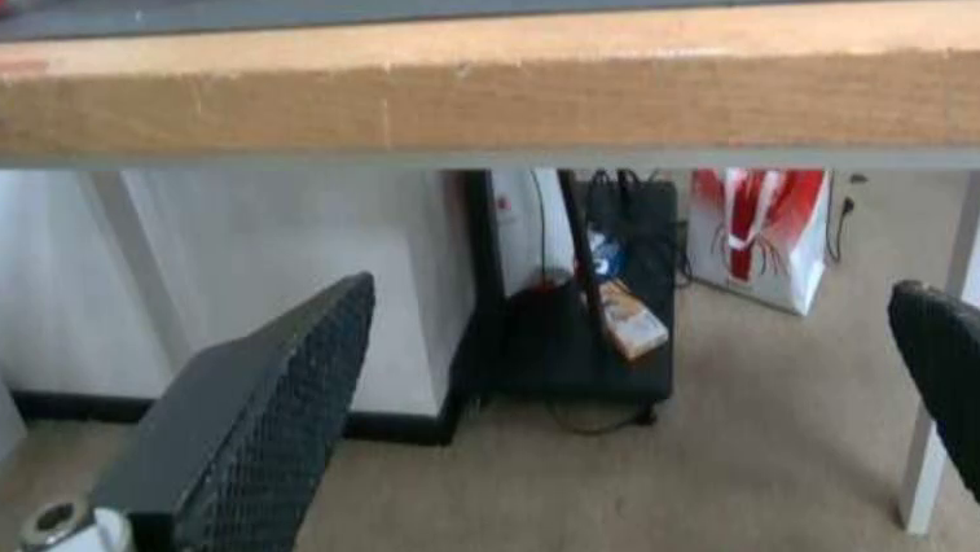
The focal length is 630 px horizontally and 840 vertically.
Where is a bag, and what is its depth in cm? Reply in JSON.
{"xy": [756, 236], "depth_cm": 130.8}
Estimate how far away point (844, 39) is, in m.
0.159
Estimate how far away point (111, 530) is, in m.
0.063
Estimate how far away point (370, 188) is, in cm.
97.4
